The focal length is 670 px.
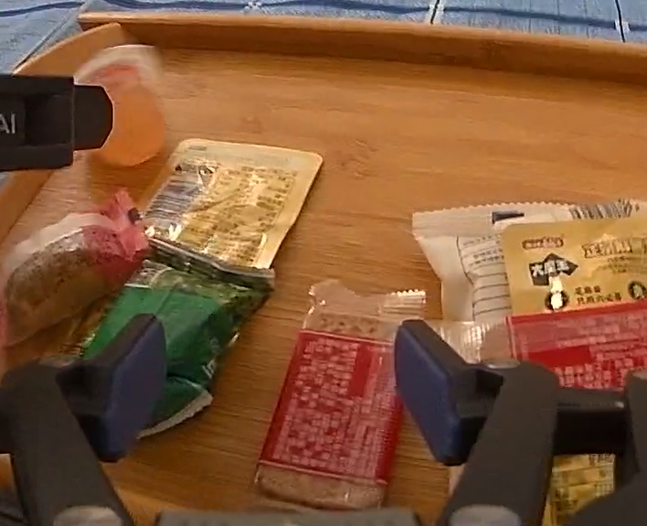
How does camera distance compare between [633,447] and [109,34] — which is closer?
[633,447]

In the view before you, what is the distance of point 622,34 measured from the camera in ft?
1.108

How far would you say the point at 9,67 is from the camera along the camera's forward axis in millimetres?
358

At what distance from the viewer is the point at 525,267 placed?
192 millimetres

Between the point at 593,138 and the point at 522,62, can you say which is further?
the point at 522,62

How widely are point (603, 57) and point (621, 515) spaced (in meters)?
0.279

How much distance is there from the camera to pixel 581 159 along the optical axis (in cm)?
26.4

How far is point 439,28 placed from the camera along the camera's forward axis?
1.011ft

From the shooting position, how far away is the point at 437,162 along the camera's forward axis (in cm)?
27.0

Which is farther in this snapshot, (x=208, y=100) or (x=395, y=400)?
(x=208, y=100)

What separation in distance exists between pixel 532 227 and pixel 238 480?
0.375ft

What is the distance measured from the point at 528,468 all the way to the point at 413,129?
228 mm

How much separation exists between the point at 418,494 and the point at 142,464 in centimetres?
8.0

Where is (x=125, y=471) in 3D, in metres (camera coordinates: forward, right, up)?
(0.190, -0.057, -0.063)

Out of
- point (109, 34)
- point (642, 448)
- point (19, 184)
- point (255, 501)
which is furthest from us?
point (109, 34)

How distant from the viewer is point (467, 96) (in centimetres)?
29.5

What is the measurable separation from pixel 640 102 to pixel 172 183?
212 mm

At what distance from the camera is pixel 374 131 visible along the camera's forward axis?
0.937 feet

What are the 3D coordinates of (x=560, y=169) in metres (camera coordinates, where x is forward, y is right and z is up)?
(0.261, 0.095, 0.035)

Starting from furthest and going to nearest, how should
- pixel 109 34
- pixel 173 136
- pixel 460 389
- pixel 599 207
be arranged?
1. pixel 109 34
2. pixel 173 136
3. pixel 599 207
4. pixel 460 389

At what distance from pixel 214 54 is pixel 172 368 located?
20.2 centimetres

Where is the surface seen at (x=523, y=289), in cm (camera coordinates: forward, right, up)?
(18.6, 5.6, -0.8)

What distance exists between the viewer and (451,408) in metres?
0.093
